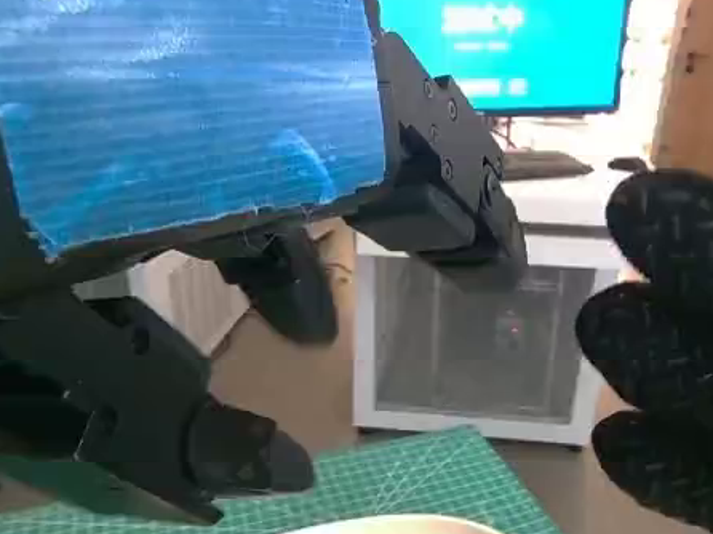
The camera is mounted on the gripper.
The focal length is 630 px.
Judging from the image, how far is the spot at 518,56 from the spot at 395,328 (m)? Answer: ~0.662 m
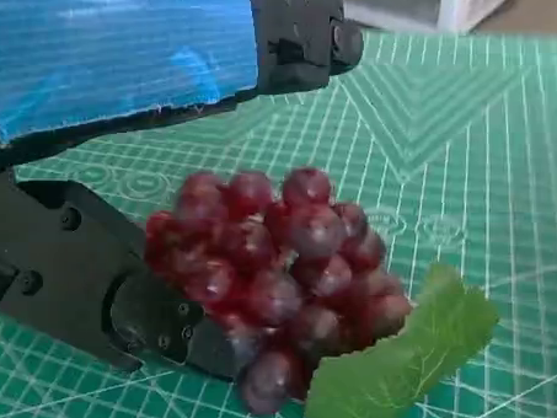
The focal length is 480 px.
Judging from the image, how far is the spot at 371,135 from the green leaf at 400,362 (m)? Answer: ~0.154 m
